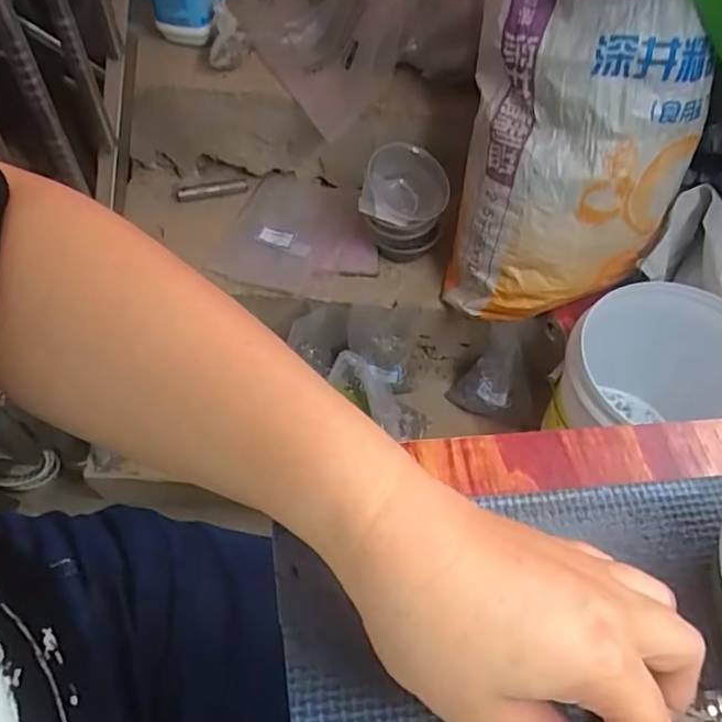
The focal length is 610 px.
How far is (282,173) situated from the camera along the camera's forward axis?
1.127 m

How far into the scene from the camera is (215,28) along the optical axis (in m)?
1.065

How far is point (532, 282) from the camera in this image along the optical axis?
0.866 meters

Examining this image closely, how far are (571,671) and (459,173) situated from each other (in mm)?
857

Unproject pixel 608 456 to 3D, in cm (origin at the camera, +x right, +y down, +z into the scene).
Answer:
(12.2, 4.7, 29.9)

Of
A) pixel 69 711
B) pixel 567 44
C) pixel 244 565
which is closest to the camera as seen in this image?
pixel 69 711

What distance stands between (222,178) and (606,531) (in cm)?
100.7

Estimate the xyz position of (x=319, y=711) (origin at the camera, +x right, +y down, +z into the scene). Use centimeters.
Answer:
(-1.5, 13.0, 22.4)

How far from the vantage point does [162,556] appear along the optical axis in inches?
16.17

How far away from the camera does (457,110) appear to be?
995mm

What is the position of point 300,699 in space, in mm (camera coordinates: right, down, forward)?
(-23, 127, 226)

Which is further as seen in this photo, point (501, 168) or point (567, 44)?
point (501, 168)

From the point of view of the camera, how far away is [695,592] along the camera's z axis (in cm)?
25.3

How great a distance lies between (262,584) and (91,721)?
14.6 centimetres

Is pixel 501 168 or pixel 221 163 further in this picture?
pixel 221 163

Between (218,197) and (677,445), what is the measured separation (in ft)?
3.175

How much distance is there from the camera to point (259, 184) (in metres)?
1.126

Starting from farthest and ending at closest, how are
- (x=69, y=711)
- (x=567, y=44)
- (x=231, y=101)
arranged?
1. (x=231, y=101)
2. (x=567, y=44)
3. (x=69, y=711)

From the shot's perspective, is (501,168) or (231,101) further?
(231,101)

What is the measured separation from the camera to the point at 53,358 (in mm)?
248

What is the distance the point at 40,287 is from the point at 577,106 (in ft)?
2.290

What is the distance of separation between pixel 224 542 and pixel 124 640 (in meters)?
0.100

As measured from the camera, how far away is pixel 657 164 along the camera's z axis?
76.9cm
